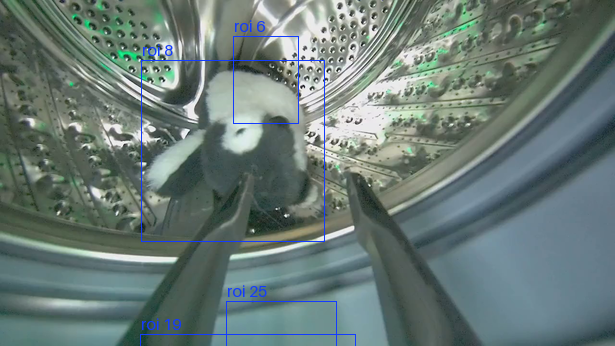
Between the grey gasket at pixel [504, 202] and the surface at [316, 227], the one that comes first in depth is the grey gasket at pixel [504, 202].
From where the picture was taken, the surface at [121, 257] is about 0.125 m away.
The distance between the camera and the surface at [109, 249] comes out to 0.124 m.
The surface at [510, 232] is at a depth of 0.105 m.
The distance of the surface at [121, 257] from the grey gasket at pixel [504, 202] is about 0.203 m.
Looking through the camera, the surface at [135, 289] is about 0.122 m away.
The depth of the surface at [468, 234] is 0.119 m.
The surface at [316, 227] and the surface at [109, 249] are 0.120 m apart.
